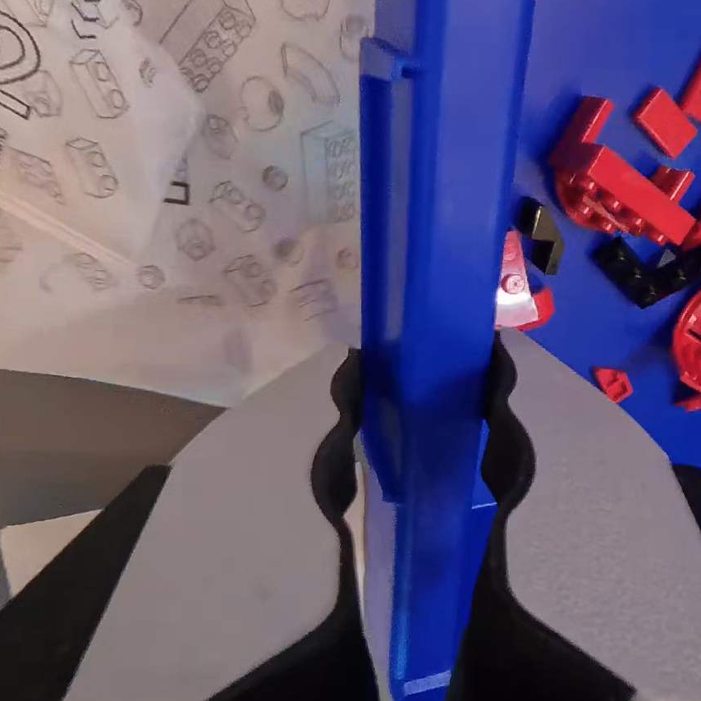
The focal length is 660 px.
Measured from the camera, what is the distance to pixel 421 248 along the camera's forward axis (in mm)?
105

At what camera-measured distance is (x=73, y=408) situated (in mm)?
240

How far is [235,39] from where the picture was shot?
18.1cm

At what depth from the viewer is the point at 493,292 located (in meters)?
0.112
